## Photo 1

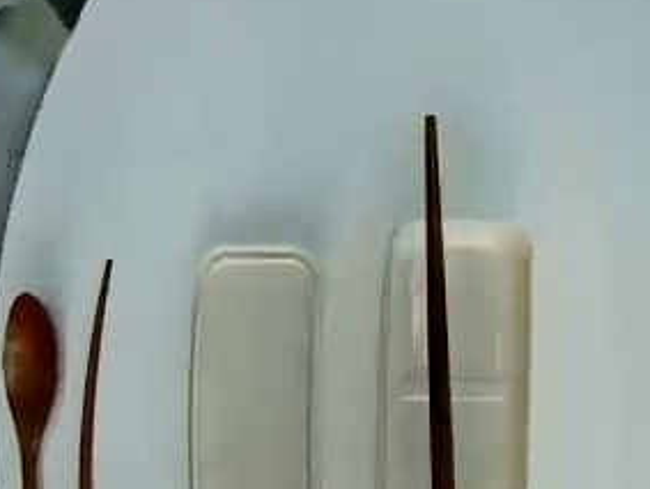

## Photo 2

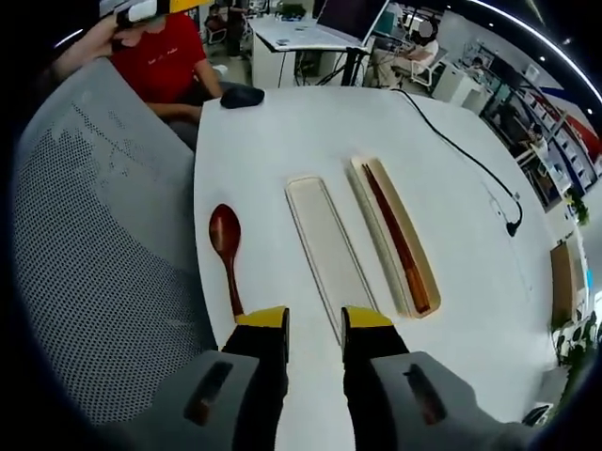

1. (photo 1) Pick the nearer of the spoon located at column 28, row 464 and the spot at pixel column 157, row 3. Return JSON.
{"estimate": "spoon located at column 28, row 464"}
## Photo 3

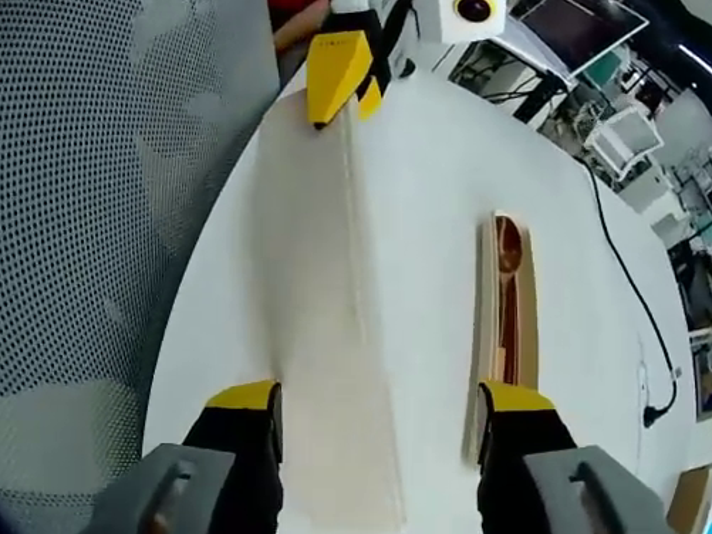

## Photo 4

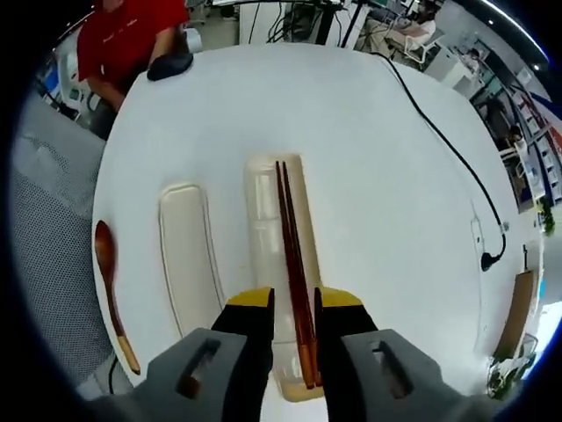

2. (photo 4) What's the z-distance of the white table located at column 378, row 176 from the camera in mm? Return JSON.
{"estimate_mm": 204}
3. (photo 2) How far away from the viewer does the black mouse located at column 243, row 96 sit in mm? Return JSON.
{"estimate_mm": 353}
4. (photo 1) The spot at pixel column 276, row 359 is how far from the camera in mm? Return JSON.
{"estimate_mm": 190}
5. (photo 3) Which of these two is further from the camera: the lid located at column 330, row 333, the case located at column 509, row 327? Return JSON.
{"estimate": "case"}
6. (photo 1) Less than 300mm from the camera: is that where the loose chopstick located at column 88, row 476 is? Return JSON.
{"estimate": true}
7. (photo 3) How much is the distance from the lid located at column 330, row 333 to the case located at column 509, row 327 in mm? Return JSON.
{"estimate_mm": 178}
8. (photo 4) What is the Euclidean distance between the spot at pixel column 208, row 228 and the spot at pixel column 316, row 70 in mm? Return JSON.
{"estimate_mm": 299}
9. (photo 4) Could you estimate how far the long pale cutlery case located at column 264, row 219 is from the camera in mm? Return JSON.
{"estimate_mm": 168}
